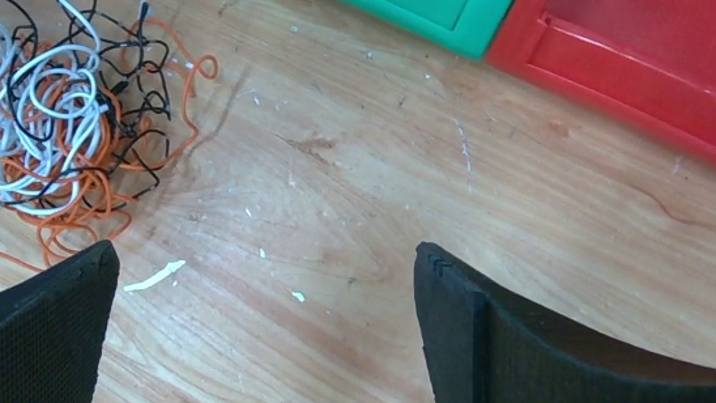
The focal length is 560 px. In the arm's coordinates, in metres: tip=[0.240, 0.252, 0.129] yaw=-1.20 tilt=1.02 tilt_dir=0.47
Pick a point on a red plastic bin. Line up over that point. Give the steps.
Red plastic bin: at (676, 22)
Where the gripper would land: (315, 262)
Gap right in the image ≈ 0.163 m
Gap up in the image ≈ 0.106 m
Image right, in the arm's axes = (cos(yaw), sin(yaw)) = (cos(-1.20), sin(-1.20)) = (0.362, -0.932)
Image up, in the arm's axes = (-sin(yaw), cos(yaw)) = (0.932, 0.362)
Move = gap right × image right + gap up × image up = 0.163 × (0.362, -0.932) + 0.106 × (0.932, 0.362) = (0.158, -0.114) m
Goal = tip + move = (0.240, 0.252) + (0.158, -0.114) = (0.398, 0.138) m
Length of the move = √(0.158² + (-0.114)²) = 0.195 m
Lined up already (within 0.02 m)? 0.195 ≥ 0.02, so no
